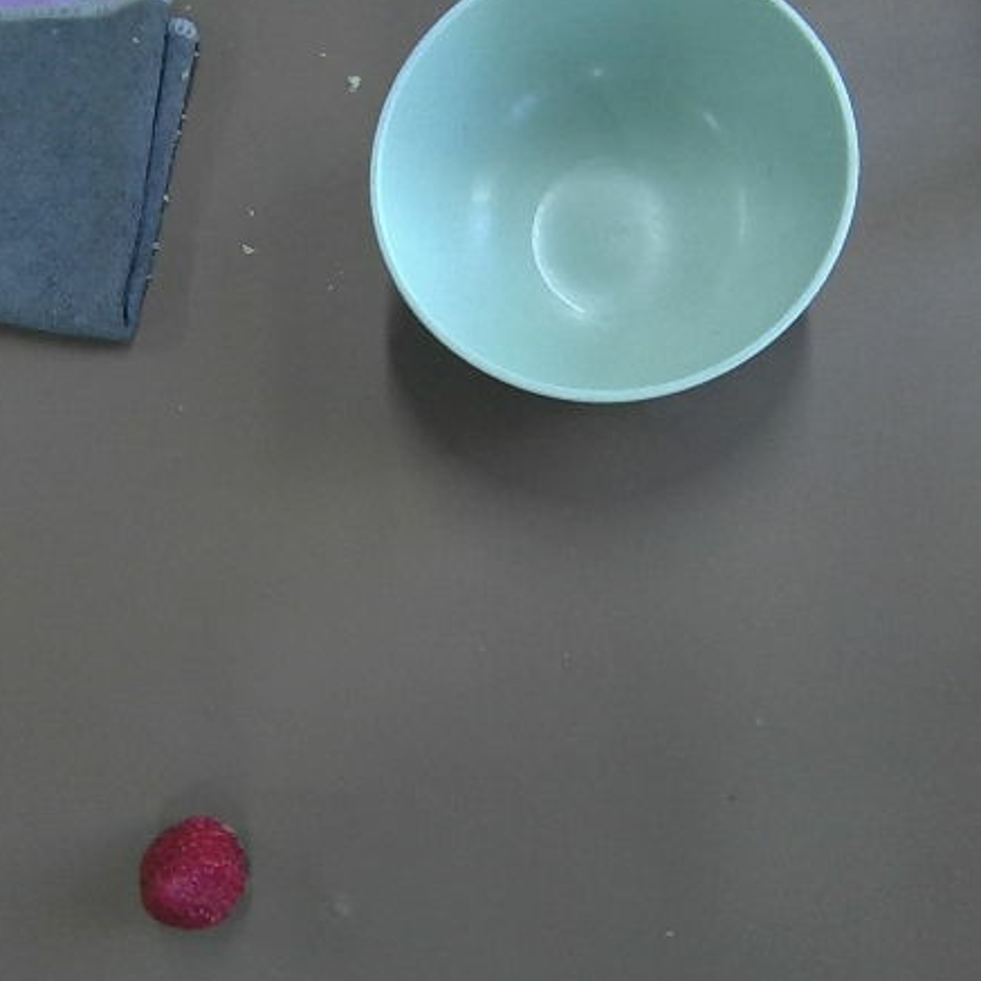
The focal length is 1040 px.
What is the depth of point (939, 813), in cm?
30.3
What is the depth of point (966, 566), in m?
0.312
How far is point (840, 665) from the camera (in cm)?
31.3
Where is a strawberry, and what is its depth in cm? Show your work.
Location: (194, 874)
Edges: (194, 816), (194, 930)
Apparent size = 930 - 816 = 114 px
Real size: about 3.2 cm
Distance from the camera = focal length * real size / apparent size = 1040 * 3.2 / 114 = 29.2 cm
